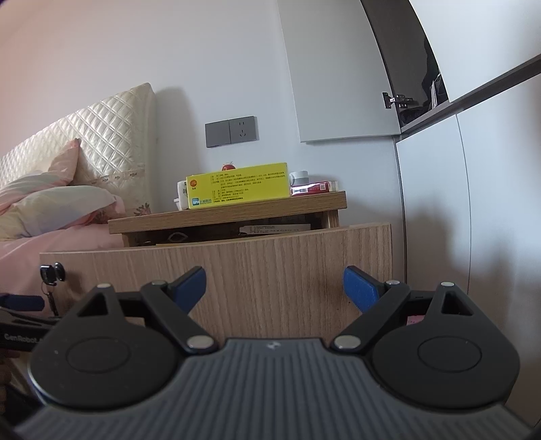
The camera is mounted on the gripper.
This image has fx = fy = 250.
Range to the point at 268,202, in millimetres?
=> 359 millimetres.
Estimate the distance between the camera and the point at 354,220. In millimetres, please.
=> 818 millimetres.
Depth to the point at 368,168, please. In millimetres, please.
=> 806 millimetres.
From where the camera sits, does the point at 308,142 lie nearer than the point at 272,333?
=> No.
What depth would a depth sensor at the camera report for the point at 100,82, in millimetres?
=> 830 millimetres.
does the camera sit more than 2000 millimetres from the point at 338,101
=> No.
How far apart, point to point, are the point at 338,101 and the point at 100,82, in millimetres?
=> 1027 millimetres.
